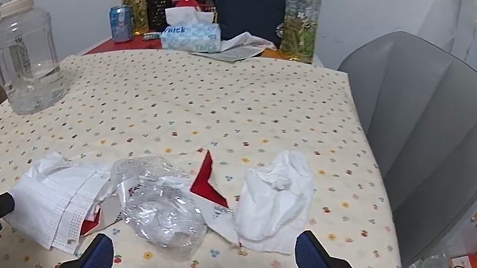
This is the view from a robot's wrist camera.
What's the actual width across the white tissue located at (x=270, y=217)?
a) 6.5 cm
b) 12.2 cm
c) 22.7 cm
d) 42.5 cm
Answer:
a)
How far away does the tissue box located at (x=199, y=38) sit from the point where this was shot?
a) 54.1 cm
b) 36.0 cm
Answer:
a)
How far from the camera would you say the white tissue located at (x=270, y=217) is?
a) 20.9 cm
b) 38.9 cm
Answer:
a)
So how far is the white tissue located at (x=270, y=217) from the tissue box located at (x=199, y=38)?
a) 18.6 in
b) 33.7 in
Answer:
a)
